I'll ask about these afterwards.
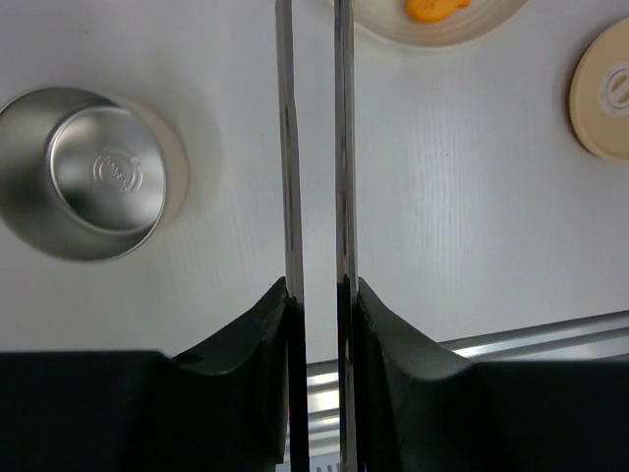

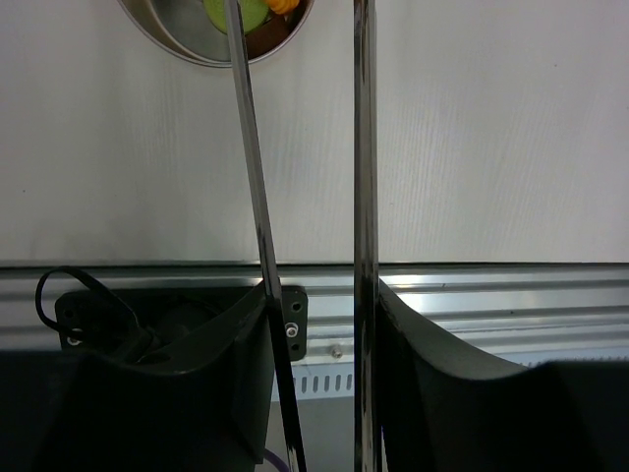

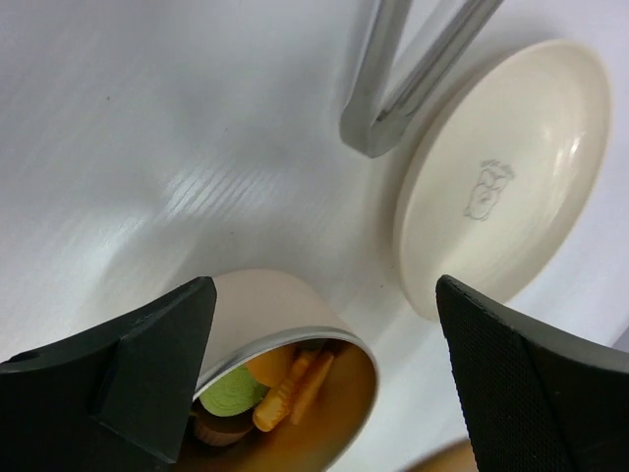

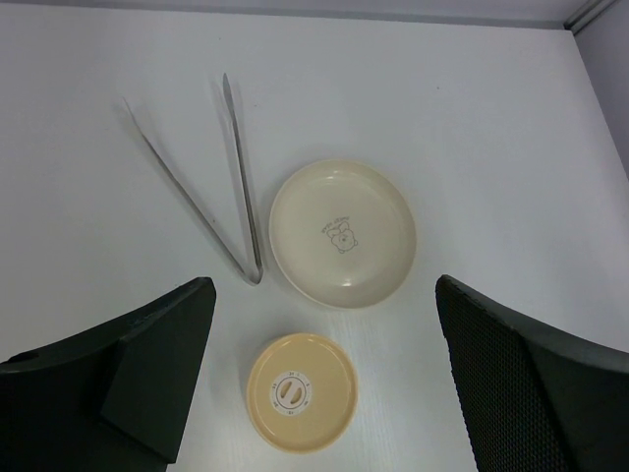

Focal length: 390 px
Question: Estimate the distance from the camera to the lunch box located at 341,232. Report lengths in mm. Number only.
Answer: 511

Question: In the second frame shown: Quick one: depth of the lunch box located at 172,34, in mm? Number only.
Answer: 260

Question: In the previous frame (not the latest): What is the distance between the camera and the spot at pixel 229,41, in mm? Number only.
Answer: 153

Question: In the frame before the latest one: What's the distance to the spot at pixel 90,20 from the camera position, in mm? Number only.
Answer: 129

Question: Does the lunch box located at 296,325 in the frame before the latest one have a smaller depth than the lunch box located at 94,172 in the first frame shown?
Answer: Yes.

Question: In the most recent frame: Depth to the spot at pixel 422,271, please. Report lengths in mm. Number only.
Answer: 533

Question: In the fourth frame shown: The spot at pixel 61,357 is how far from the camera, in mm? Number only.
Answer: 75

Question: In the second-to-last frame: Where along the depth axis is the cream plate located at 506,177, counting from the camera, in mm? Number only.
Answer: 278

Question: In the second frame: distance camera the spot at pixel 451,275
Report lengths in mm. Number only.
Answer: 359

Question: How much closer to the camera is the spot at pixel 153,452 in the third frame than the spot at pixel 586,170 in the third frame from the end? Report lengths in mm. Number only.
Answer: 250

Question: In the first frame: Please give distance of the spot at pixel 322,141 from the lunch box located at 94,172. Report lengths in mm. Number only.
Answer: 184

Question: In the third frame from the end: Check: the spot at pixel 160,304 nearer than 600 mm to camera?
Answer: Yes.

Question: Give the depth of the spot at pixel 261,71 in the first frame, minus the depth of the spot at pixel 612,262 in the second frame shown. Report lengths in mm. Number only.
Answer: -91

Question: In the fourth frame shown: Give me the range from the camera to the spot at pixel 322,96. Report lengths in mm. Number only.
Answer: 561

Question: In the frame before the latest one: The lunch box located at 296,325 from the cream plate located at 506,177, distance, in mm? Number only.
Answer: 204

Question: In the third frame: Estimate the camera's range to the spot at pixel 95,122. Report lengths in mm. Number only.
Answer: 142

